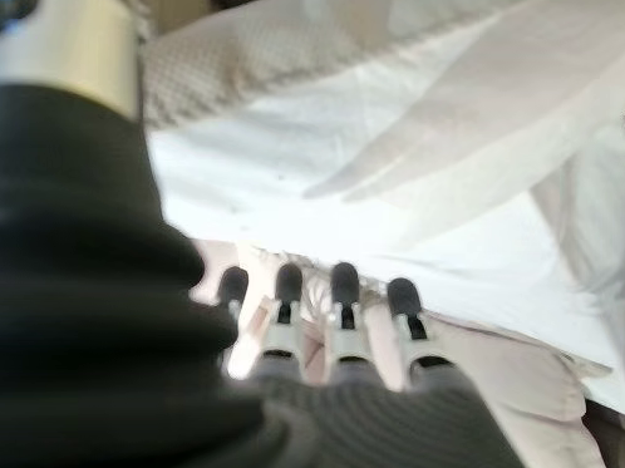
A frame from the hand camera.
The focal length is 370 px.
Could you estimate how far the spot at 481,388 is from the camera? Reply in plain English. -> The camera is separated from the spot at 481,388 by 32.6 inches.
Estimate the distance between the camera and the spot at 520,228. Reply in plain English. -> The camera sees the spot at 520,228 at a depth of 20.0 inches.
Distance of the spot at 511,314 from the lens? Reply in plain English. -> The distance from the camera to the spot at 511,314 is 27.8 inches.
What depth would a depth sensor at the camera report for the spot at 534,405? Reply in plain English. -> The camera sees the spot at 534,405 at a depth of 30.3 inches.
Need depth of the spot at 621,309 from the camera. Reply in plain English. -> The z-distance from the camera to the spot at 621,309 is 23.2 inches.
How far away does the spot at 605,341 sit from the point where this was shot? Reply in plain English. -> The camera depth at the spot at 605,341 is 24.3 inches.
